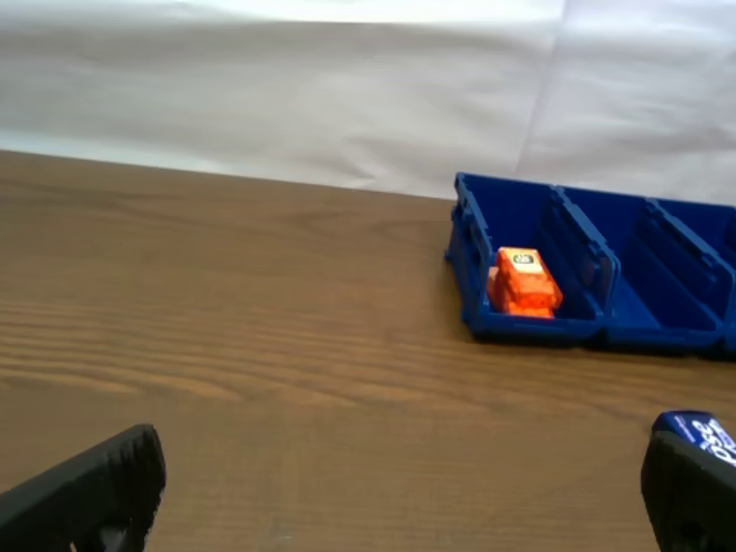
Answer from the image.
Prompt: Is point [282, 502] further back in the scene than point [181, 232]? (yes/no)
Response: no

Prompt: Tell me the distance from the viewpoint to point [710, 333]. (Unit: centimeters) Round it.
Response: 37

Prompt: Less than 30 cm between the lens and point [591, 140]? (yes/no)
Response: no

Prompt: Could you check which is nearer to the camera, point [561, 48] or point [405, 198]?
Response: point [561, 48]

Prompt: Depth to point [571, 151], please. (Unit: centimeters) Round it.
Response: 57

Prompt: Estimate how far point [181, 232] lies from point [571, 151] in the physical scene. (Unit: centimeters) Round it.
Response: 43

